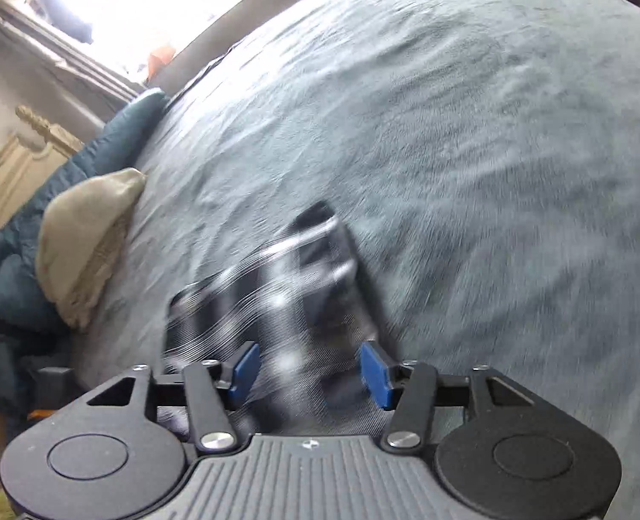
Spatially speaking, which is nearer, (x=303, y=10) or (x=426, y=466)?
(x=426, y=466)

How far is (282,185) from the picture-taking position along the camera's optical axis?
1.229 ft

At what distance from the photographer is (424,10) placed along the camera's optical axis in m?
0.410

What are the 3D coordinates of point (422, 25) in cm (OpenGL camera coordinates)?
(16.3, 37.5, -38.7)

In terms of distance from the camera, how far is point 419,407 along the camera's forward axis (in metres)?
0.069

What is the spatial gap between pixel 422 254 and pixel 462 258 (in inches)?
1.23

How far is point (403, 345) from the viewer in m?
0.204

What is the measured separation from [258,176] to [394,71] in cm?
23.5

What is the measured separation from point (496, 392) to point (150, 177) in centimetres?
92.2

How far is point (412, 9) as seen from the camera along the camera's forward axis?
43.4 cm

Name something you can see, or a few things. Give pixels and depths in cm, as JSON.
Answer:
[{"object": "grey bed blanket", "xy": [463, 150], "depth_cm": 24.7}]

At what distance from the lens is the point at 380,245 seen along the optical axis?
25.4cm

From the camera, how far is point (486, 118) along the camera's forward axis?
24.7 cm

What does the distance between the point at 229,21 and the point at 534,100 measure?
189.3 centimetres

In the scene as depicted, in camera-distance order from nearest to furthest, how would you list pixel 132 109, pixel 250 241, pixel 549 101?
pixel 549 101 → pixel 250 241 → pixel 132 109

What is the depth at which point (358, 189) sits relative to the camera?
0.299 meters

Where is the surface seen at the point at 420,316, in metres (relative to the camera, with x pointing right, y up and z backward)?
(0.069, -0.038, -0.207)

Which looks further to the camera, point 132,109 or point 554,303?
point 132,109
